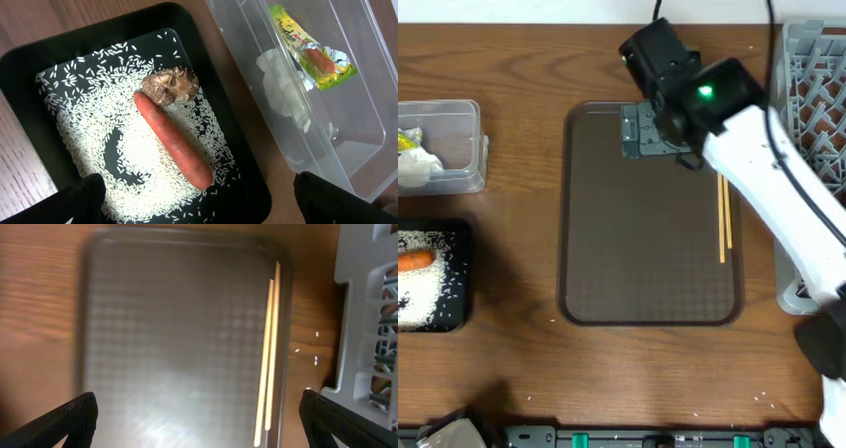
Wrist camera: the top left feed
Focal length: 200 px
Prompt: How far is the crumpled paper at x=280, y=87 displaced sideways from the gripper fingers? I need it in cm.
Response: Right: 8.4 cm

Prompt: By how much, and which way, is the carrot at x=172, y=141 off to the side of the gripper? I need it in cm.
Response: Left: 2.9 cm

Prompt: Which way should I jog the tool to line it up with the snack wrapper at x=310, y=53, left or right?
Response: Right

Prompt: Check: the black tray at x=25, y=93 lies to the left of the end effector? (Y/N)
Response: Y

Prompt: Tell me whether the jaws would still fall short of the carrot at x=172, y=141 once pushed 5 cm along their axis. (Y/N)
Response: Y

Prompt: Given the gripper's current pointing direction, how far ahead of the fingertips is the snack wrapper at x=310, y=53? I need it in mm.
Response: 178 mm

